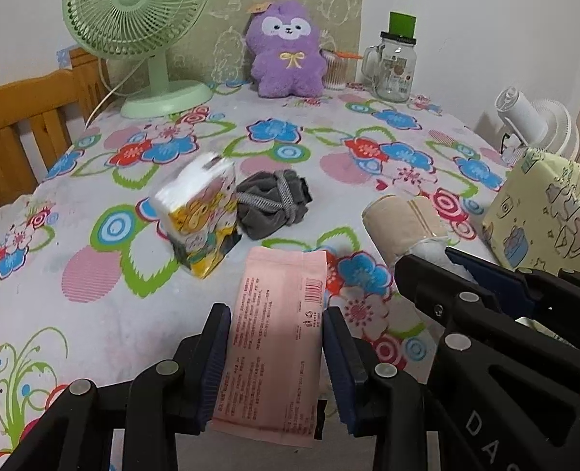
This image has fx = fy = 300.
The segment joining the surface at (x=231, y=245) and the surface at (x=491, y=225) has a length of 22.7 centimetres.
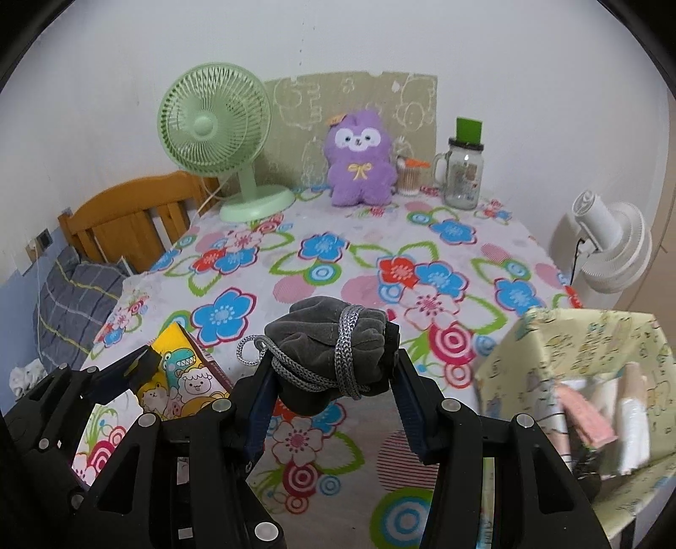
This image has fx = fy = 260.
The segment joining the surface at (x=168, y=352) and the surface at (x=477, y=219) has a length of 50.6 centimetres.
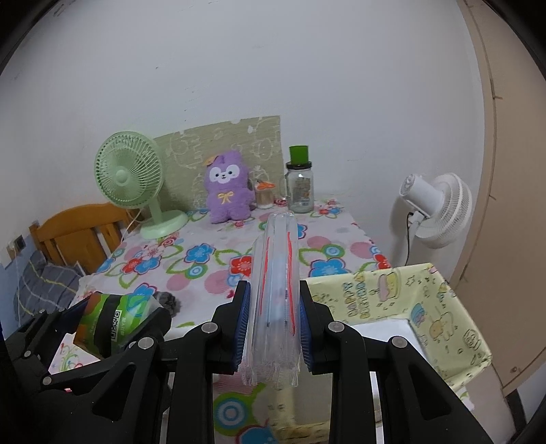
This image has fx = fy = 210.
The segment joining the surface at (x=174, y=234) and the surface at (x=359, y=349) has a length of 59.5 centimetres.
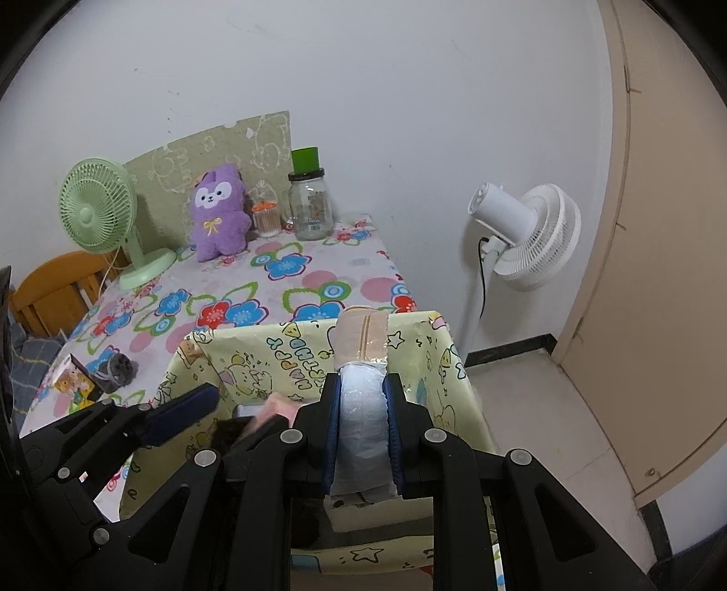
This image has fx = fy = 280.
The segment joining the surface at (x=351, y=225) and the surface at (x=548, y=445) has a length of 104.1 centimetres.
